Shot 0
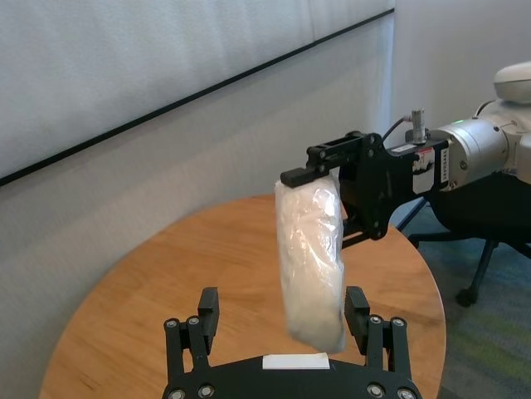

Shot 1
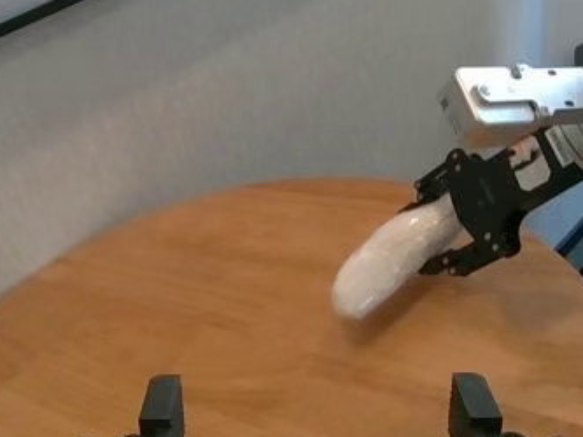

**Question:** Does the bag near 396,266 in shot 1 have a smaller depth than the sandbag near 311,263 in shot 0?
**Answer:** no

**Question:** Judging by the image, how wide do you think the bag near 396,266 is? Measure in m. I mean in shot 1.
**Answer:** approx. 0.043 metres

